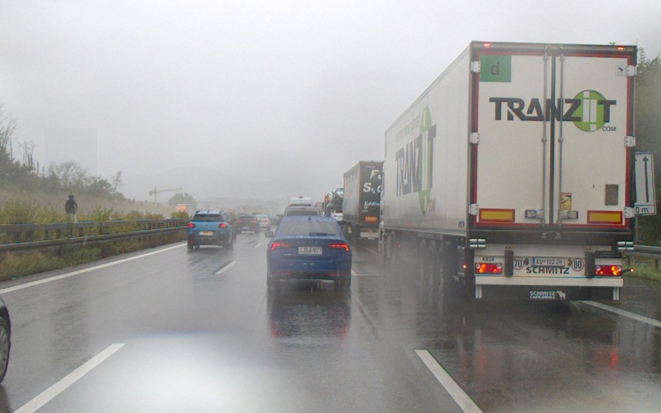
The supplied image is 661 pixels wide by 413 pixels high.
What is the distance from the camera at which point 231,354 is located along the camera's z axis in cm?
953

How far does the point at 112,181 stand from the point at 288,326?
1598 cm

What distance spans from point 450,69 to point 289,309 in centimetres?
603

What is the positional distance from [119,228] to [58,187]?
8.29 ft

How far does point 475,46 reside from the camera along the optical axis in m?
13.2

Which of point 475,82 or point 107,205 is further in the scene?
point 107,205

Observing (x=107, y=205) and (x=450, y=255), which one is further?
(x=107, y=205)

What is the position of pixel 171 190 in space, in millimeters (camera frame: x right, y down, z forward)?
(-5740, -538, 31409)

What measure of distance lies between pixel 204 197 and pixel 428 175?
760 inches

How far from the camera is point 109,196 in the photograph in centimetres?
3097

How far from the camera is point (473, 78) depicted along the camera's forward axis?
13236 millimetres

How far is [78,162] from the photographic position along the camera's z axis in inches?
1208

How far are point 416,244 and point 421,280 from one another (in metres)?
0.52

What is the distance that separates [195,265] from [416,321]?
23.7 metres

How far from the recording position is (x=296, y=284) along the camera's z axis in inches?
667

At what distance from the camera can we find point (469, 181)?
13288mm

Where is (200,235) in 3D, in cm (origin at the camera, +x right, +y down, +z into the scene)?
(-539, 116, 3592)

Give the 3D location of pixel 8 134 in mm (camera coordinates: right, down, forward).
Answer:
(-11128, -2377, 29952)

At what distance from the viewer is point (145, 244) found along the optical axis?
3736cm

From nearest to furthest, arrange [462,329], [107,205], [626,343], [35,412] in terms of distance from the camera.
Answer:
1. [35,412]
2. [462,329]
3. [626,343]
4. [107,205]

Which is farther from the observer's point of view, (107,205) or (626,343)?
(107,205)

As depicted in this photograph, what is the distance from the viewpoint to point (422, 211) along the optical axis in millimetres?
13359

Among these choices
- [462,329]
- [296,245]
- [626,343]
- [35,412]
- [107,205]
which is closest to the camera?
[35,412]
